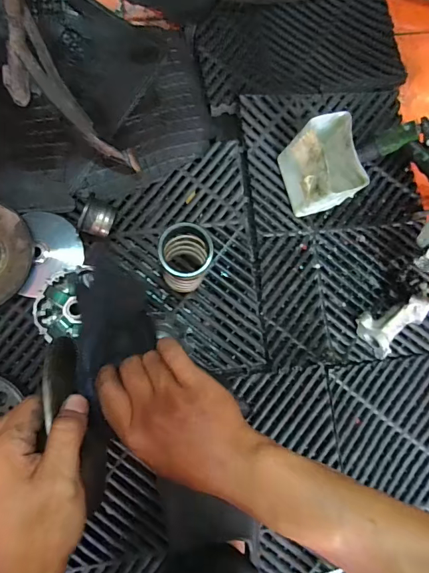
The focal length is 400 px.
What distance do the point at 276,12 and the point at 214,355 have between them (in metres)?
0.53

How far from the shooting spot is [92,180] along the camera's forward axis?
0.55m

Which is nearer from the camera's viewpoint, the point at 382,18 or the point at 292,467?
the point at 292,467

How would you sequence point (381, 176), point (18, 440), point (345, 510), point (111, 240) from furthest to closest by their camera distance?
point (381, 176) → point (111, 240) → point (345, 510) → point (18, 440)

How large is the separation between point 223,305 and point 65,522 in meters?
0.35

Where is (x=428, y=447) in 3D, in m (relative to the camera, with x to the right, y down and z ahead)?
(0.298, 0.224, 0.556)

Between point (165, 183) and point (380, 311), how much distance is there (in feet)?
1.18

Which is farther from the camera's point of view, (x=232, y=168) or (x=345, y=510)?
(x=232, y=168)

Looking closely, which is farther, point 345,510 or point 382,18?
point 382,18

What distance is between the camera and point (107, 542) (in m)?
0.50

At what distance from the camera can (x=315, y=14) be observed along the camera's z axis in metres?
0.61

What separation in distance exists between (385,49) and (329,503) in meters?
0.65

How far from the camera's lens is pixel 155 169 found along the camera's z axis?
556mm

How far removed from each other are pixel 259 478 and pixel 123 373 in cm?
12.9

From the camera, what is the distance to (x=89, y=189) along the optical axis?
0.55 metres

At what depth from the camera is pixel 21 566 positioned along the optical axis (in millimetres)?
229

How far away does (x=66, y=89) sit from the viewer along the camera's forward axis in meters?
0.48

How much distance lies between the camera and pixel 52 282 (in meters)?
0.50

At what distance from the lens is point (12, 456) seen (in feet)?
0.78

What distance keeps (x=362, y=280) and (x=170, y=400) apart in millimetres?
396

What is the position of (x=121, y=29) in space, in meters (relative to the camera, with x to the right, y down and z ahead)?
(-0.137, -0.376, 0.576)

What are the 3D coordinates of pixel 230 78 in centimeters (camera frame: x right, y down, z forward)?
(2.3, -31.0, 58.9)

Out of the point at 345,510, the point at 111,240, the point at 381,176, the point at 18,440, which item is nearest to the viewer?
the point at 18,440
